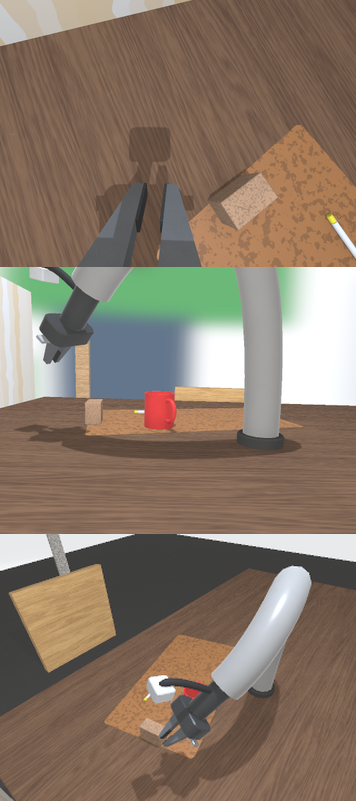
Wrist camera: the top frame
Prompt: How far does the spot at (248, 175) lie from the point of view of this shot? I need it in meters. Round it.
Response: 0.28

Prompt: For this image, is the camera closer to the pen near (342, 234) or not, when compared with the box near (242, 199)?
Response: no

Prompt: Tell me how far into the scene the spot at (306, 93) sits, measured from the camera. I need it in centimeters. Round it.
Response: 37

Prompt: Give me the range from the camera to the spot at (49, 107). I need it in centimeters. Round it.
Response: 29

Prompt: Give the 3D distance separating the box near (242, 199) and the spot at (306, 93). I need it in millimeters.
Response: 239

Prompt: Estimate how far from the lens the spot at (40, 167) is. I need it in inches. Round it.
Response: 11

